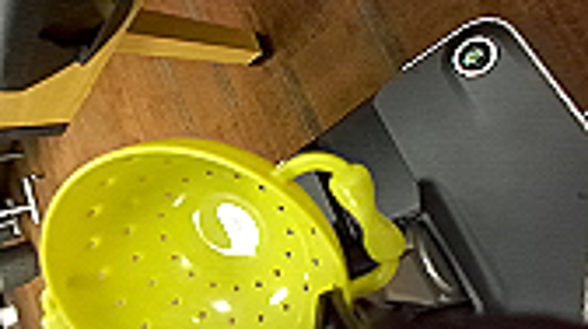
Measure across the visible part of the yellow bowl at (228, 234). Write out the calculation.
Real size ≈ 16.0 cm
Opposite edges: (43, 234), (400, 234)
Size in the image = 400 - 43 = 357 px
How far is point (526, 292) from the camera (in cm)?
44.6
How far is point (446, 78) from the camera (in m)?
0.491
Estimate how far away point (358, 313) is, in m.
0.125
